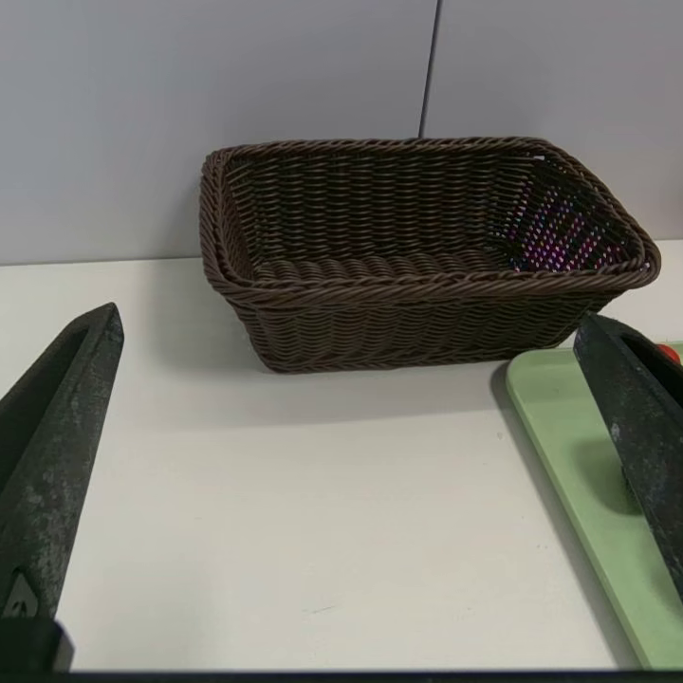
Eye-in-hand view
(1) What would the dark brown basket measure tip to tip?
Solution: 292 mm
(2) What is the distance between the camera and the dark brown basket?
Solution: 549 mm
